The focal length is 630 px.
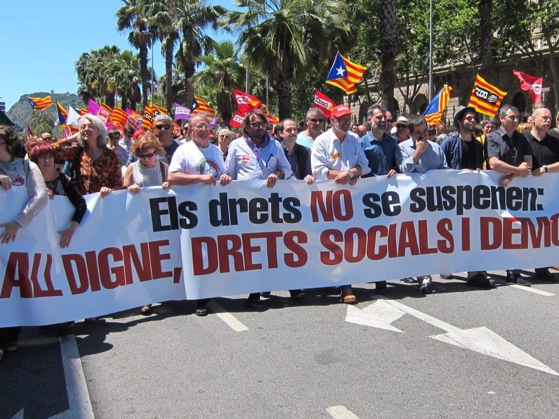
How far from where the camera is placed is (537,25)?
93.4 ft

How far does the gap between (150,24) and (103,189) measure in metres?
37.4

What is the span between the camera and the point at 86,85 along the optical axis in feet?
244

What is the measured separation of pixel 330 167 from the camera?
6.44 metres

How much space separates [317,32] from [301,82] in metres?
2.29

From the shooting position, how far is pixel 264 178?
6.33 metres

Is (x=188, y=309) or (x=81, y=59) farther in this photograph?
(x=81, y=59)

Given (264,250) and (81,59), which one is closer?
(264,250)

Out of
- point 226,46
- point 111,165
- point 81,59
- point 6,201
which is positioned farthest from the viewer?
point 81,59

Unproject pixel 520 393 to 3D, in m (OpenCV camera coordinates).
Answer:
(1.45, 1.11, 3.78)

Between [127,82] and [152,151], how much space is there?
194 feet

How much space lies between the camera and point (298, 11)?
22679mm

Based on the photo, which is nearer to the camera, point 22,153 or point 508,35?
point 22,153

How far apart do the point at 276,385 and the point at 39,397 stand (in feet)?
4.90

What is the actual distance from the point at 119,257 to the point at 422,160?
3.30m

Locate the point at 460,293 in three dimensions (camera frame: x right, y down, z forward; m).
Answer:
(1.84, 0.85, 6.37)

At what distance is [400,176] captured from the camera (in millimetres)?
6510

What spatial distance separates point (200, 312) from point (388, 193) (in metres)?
2.22

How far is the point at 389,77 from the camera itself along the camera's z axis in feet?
56.0

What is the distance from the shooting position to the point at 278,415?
3.66 m

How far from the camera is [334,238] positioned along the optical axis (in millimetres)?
6309

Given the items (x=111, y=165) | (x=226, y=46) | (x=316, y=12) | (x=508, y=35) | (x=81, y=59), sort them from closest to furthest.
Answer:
1. (x=111, y=165)
2. (x=316, y=12)
3. (x=508, y=35)
4. (x=226, y=46)
5. (x=81, y=59)

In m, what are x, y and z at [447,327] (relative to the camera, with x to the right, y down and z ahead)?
(1.39, 0.97, 5.18)
